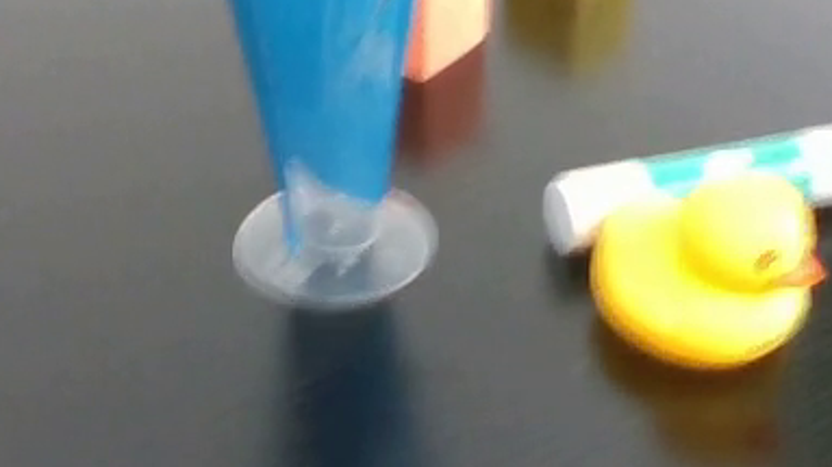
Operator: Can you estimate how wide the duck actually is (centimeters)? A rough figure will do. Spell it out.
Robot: five centimetres
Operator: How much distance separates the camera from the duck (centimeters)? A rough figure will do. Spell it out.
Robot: thirty centimetres
